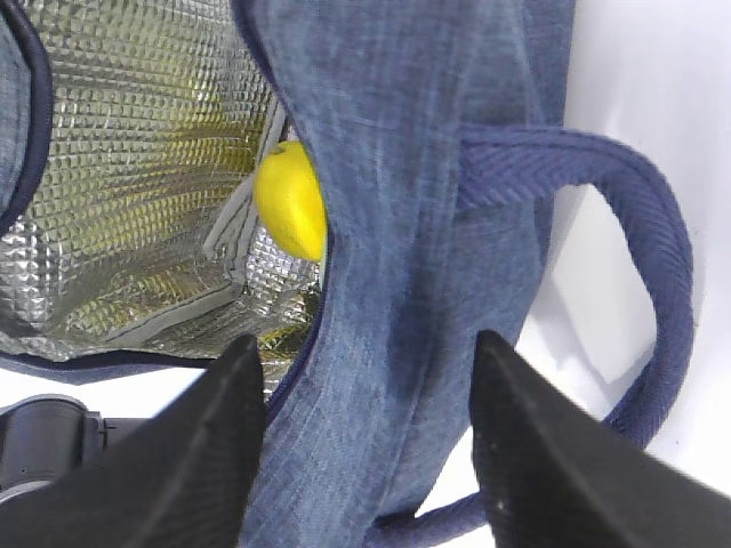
Could you estimate how far the point at (693, 486) is from the camera?
A. 0.04 metres B. 0.07 metres C. 0.03 metres
Answer: B.
distance camera the point at (94, 416)
A. 0.18 metres B. 0.40 metres
Answer: B.
Range to the point at (557, 268)?
A. 0.23 metres B. 0.06 metres C. 0.11 metres
Answer: A.
Of the point at (621, 329) and the point at (500, 480), which is a longer way from the camera?
A. the point at (621, 329) B. the point at (500, 480)
Answer: A.
The point at (198, 498) is how far from the camera?
A. 0.15 metres B. 0.02 metres C. 0.08 metres D. 0.04 metres
Answer: C.
How far into the scene is the point at (181, 450), counting from the camera?
A. 0.04 metres B. 0.02 metres C. 0.08 metres
Answer: C.
What's the length of the vector from the point at (693, 486) to the point at (94, 416)?
A. 0.21 metres B. 0.42 metres
Answer: B.
